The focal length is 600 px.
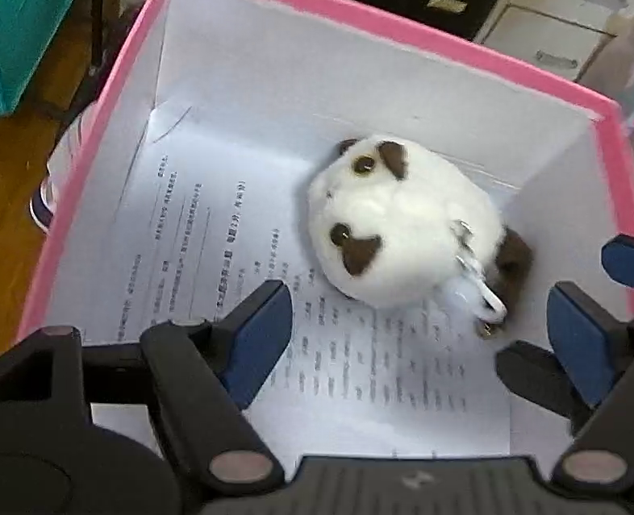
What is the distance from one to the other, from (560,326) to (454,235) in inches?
4.41

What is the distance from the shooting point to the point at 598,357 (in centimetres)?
11.0

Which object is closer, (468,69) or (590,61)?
(468,69)

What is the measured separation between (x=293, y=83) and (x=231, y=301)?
0.329ft

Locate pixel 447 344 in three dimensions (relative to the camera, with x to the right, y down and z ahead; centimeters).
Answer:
(6.3, 4.4, 29.0)

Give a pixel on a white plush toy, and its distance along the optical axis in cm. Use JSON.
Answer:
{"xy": [398, 223], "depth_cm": 23.7}

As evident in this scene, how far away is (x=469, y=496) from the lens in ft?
0.190

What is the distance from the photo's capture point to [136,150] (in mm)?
268

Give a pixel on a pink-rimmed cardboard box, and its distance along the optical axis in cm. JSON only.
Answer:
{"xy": [612, 147], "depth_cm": 24.0}

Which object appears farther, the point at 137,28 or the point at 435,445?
the point at 435,445

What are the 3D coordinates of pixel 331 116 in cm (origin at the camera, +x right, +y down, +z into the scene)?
(0.6, -6.5, 27.3)

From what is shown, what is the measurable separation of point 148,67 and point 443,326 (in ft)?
0.598

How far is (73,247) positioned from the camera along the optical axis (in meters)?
0.168

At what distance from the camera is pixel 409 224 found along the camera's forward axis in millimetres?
238

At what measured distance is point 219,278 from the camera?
10.68 inches

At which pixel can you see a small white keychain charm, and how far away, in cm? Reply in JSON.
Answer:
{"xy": [475, 296], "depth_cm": 24.9}

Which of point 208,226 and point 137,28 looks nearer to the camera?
point 137,28

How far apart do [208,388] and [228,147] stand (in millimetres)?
224

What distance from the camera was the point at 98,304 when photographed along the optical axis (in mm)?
240

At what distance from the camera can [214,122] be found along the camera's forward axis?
0.944ft
